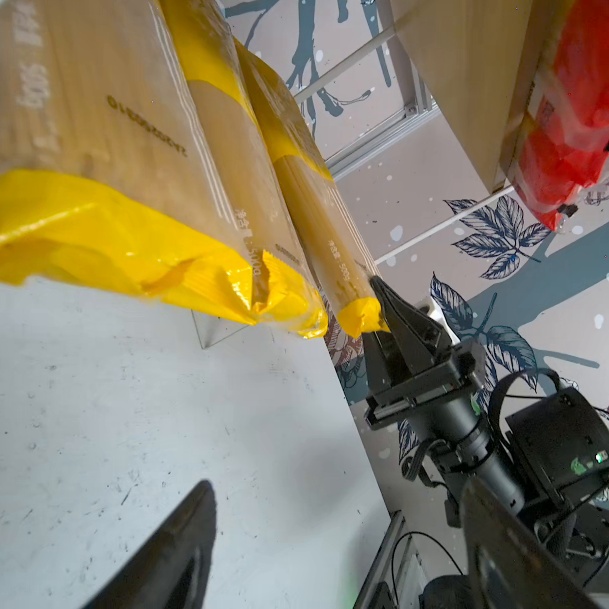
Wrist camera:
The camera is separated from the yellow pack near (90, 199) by 7.3 centimeters.
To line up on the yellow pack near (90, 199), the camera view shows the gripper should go up.
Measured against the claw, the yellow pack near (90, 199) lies left.
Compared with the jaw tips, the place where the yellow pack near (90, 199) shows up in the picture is higher.
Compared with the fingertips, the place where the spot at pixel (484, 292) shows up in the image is higher.
